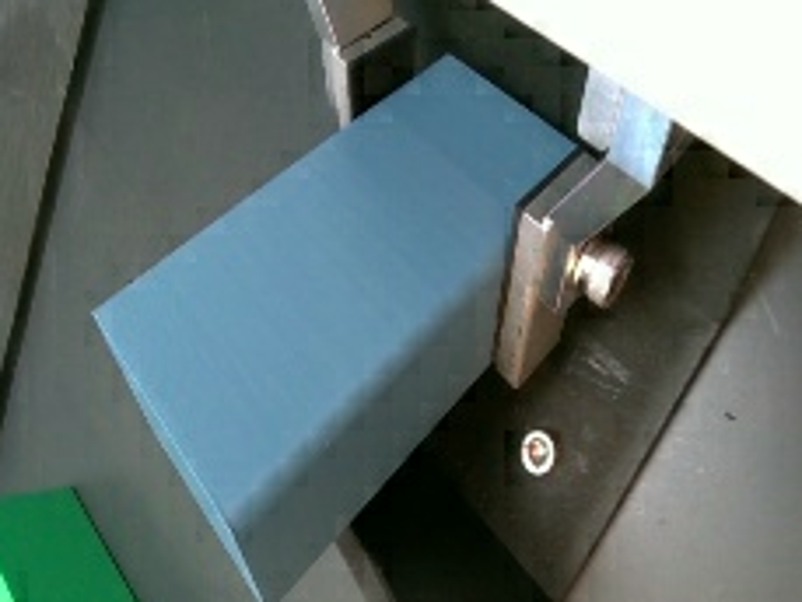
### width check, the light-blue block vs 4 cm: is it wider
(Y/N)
Y

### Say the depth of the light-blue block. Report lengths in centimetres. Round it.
11 cm

